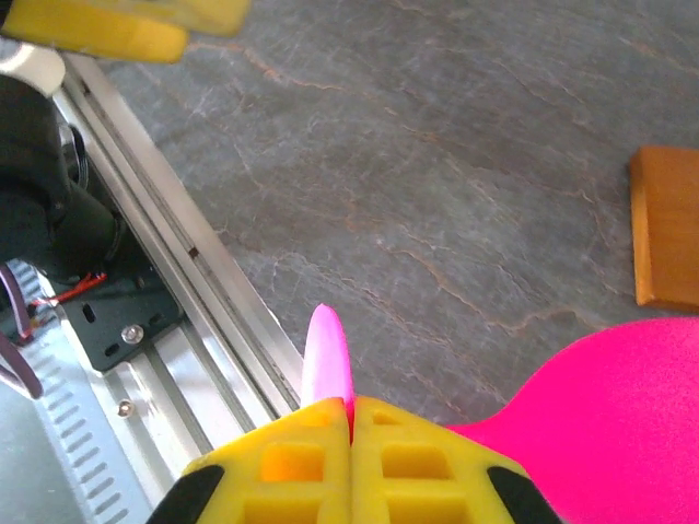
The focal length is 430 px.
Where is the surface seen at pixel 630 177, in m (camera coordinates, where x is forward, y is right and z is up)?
(0.320, 0.214, 0.064)

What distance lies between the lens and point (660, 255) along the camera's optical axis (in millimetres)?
280

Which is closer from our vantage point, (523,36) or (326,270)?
(326,270)

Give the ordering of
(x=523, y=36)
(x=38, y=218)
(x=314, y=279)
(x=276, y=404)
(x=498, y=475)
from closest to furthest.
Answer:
(x=498, y=475) < (x=38, y=218) < (x=276, y=404) < (x=314, y=279) < (x=523, y=36)

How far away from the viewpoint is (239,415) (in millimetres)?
287

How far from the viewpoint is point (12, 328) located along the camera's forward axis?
1.028ft

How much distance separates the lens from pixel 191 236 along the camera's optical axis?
33.9 cm

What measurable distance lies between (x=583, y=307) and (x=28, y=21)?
1.090ft

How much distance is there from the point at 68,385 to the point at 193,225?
0.466 ft

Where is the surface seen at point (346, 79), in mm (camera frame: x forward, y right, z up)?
(380, -3, 163)

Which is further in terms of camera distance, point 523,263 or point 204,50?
point 204,50

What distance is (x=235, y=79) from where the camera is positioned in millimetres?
389

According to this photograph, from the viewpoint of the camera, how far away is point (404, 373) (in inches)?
11.26

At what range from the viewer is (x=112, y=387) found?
0.970 ft

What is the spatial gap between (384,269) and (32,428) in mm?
263

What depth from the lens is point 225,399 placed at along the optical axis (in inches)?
11.43

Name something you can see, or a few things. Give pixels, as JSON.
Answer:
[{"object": "bowl", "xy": [613, 427]}]

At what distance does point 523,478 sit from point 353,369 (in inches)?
9.21
